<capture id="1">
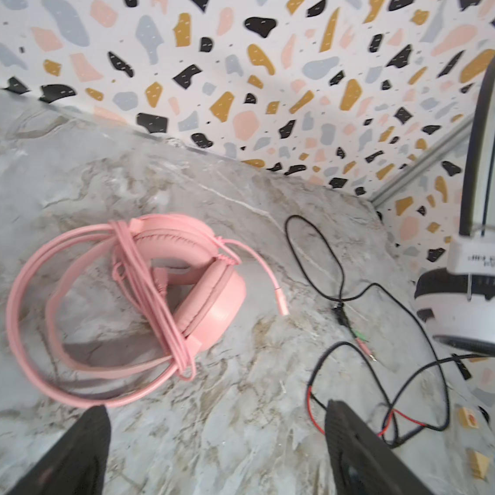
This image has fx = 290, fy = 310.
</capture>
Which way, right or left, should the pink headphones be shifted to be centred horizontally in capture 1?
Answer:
right
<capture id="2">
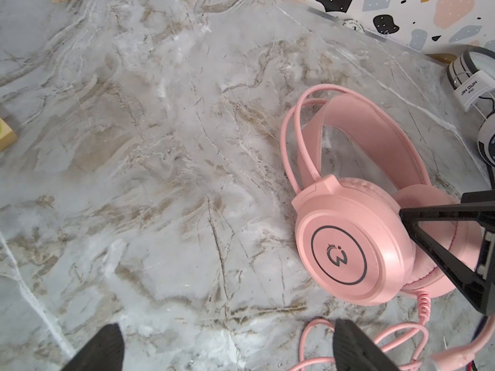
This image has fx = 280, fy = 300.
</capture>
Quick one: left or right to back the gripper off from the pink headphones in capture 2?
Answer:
left
